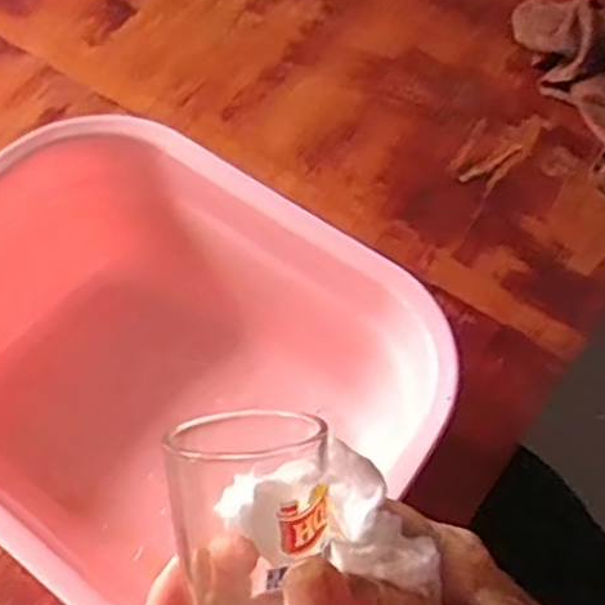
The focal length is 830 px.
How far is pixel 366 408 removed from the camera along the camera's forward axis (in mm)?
497

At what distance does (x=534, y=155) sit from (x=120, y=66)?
336mm

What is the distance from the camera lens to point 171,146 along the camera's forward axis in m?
0.493

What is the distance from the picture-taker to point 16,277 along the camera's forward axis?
51.0 cm

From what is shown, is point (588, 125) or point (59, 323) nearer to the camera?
point (59, 323)

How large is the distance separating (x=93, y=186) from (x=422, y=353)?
0.239 meters

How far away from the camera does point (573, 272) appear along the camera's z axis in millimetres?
587

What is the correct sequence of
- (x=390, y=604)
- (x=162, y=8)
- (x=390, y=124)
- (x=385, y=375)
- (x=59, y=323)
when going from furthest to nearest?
(x=162, y=8), (x=390, y=124), (x=59, y=323), (x=385, y=375), (x=390, y=604)

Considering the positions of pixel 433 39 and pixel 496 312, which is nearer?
pixel 496 312

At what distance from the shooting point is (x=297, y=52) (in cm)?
70.3

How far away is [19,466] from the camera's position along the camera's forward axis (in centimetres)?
47.6

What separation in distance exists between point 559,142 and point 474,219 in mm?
96

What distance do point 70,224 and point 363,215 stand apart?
0.205 m

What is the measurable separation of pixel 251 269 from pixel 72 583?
224 mm

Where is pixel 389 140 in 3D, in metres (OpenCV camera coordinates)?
(0.065, -0.119, 0.640)

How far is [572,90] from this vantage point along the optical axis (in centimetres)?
66.5

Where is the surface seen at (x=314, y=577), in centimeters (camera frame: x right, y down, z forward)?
(0.4, 8.2, 24.1)

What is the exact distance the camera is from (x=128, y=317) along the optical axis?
54.6cm

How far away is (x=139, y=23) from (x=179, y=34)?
0.039 metres

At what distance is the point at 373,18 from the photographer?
0.714 metres

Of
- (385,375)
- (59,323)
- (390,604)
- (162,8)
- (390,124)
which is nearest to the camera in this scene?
(390,604)

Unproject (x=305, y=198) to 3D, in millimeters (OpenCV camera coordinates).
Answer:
(2, -72, 601)

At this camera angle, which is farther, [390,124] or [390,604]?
[390,124]
